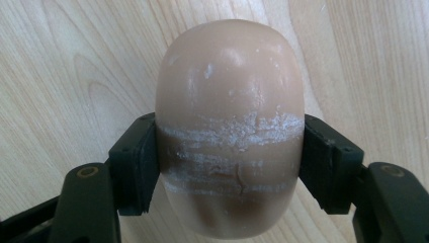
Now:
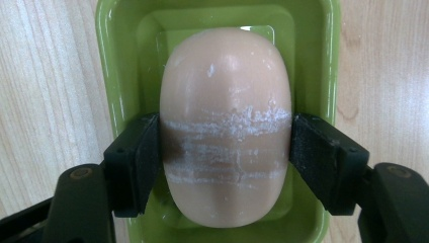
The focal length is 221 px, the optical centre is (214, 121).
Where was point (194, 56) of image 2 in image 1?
moved
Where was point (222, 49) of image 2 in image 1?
moved
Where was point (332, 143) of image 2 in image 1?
on the gripper
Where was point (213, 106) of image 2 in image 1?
moved
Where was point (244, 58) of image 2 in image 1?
moved
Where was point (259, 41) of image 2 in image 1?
moved
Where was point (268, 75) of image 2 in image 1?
moved
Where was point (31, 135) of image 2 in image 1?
out of view
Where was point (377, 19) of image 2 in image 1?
out of view
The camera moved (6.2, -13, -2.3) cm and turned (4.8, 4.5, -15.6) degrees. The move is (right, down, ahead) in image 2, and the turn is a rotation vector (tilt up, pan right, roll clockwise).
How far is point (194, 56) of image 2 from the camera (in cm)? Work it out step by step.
Match in image 1: it moved, so can't triangulate
Estimated depth ≈ 7.3 cm
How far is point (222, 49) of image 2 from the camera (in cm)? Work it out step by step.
Match in image 1: it moved, so can't triangulate
Estimated depth ≈ 7.2 cm
